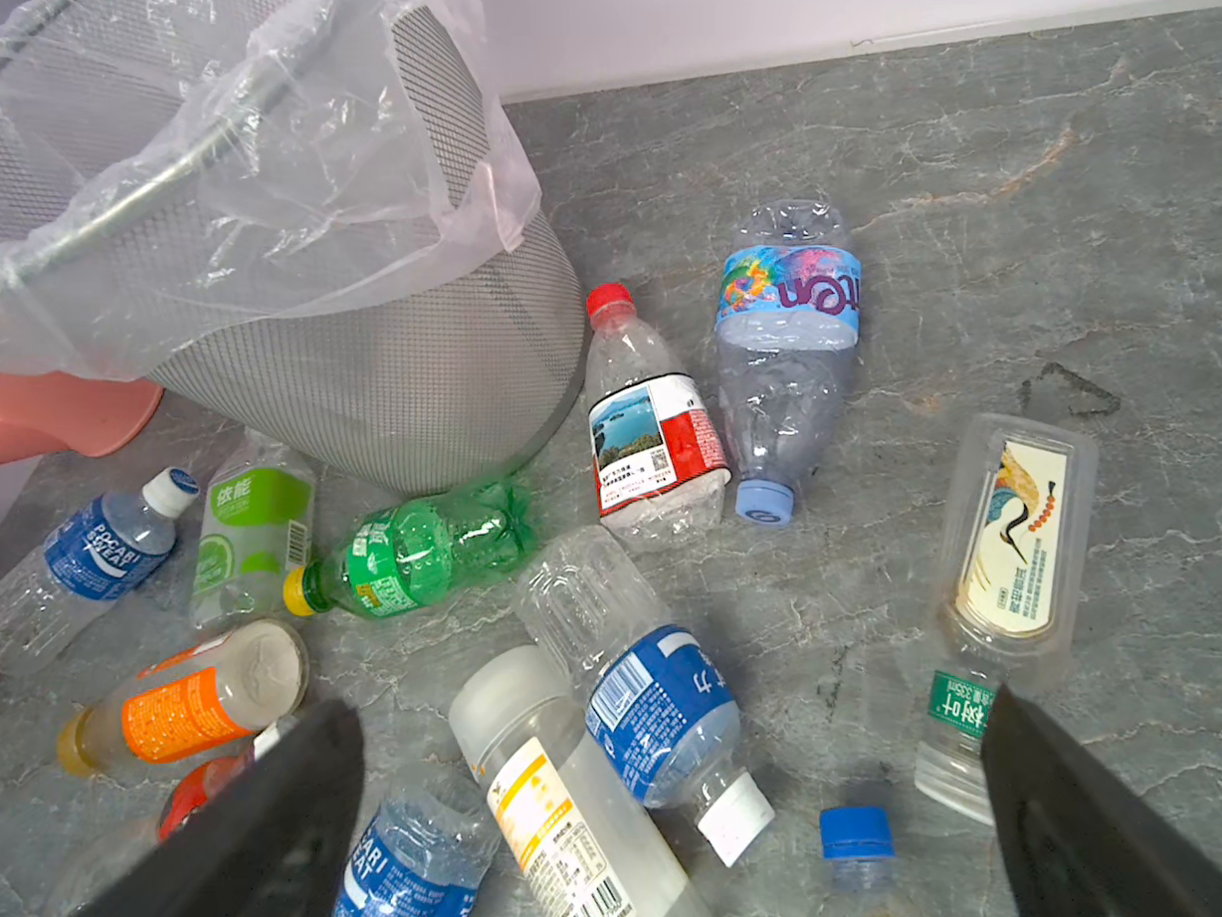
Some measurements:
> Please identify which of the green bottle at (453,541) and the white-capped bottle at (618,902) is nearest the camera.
white-capped bottle
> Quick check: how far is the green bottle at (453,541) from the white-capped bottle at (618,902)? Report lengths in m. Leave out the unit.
0.200
